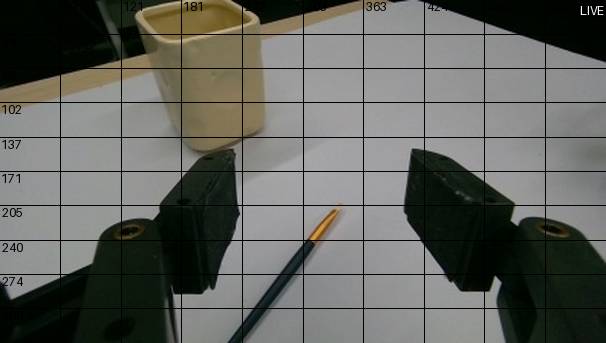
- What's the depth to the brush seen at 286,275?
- The brush seen at 286,275 sits 20.6 centimetres from the camera.
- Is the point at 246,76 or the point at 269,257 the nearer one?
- Of the point at 269,257 and the point at 246,76, the one nearer the lens is the point at 269,257.
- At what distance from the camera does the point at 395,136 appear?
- The camera is separated from the point at 395,136 by 31.9 centimetres.
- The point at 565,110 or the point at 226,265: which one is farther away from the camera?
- Of the point at 565,110 and the point at 226,265, the more remote from the camera is the point at 565,110.
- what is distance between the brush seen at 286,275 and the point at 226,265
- distance from the brush seen at 286,275 to the point at 226,265 is roughly 4.4 centimetres
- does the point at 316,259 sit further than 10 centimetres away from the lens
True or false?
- True
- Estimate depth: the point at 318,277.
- The point at 318,277 lies at roughly 21.1 centimetres from the camera.
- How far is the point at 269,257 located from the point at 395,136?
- The distance from the point at 269,257 to the point at 395,136 is 18.3 centimetres.
